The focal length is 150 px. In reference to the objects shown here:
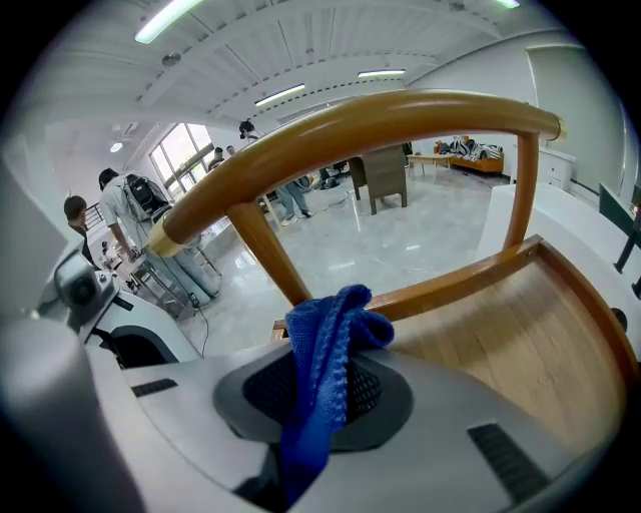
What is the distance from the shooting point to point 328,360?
6.7 cm

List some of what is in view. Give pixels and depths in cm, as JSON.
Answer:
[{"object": "blue cloth", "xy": [328, 335], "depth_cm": 7.2}]

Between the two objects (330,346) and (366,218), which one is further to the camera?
(366,218)

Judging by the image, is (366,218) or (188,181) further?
(188,181)

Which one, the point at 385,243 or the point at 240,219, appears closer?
the point at 240,219

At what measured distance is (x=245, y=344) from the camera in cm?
96.6

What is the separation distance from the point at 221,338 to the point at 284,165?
1.41 metres

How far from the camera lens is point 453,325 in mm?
82

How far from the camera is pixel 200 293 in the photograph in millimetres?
1397

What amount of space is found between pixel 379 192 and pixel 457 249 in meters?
1.03

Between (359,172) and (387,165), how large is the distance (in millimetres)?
543

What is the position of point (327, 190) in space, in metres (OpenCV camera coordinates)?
(0.236, -1.756, 3.366)

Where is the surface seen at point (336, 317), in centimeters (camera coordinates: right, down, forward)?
(1.0, 2.7, 7.6)

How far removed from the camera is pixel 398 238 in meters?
1.26

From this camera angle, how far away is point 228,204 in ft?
0.26

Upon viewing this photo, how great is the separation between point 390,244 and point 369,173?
0.83 m

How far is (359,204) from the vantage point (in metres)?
2.12

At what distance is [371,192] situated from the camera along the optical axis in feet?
5.17
